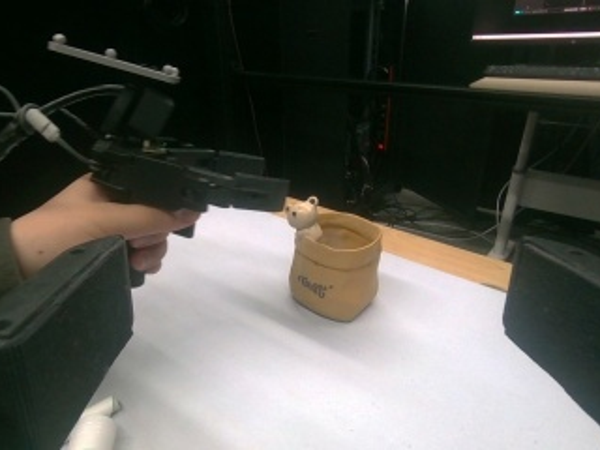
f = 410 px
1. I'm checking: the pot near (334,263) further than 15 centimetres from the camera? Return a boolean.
True
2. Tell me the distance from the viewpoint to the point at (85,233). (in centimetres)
25.5 centimetres
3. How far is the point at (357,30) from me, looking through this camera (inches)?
80.2 inches
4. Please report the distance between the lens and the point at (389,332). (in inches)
14.4 inches
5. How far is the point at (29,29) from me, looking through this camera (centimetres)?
101.4 centimetres
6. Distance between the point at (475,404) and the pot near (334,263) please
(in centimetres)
14.4 centimetres
